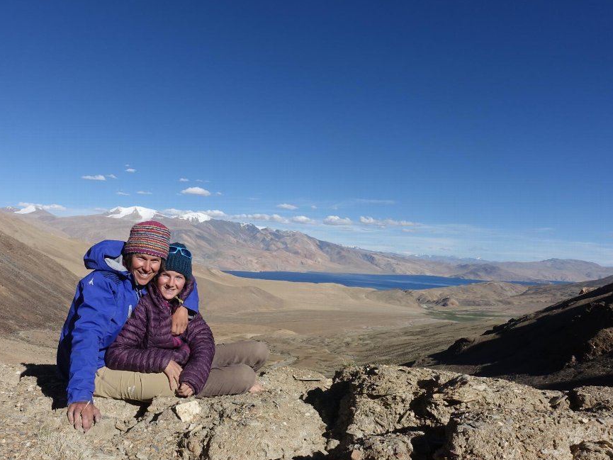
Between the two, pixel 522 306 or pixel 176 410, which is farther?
pixel 522 306

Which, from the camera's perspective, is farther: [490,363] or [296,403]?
[490,363]

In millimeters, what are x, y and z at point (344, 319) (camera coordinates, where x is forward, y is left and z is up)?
(37786, -3261, -8111)

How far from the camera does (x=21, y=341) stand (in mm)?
13376

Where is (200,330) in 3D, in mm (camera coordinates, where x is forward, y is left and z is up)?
(3414, 903, -854)

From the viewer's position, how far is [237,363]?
377 cm

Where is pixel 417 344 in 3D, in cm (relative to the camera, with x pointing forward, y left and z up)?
(2092, -536, -563)

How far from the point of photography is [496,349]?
15.3 metres

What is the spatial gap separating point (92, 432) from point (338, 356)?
17.5 metres

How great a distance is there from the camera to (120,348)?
297 centimetres

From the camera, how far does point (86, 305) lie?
9.14ft

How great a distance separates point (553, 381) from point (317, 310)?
35488 mm

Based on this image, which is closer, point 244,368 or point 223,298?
point 244,368

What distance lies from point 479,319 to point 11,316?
3593 centimetres

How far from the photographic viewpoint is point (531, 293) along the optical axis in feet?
221

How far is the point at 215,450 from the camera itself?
7.81 ft

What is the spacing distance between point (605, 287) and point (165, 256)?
2185 centimetres

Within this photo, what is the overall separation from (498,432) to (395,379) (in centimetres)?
136

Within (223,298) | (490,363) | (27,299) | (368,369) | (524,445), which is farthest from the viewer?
(223,298)

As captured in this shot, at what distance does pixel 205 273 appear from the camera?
54.3 metres

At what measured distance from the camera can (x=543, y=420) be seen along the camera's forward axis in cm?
245

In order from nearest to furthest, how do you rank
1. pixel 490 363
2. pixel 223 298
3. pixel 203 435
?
1. pixel 203 435
2. pixel 490 363
3. pixel 223 298

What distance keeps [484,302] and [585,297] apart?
52.2 metres
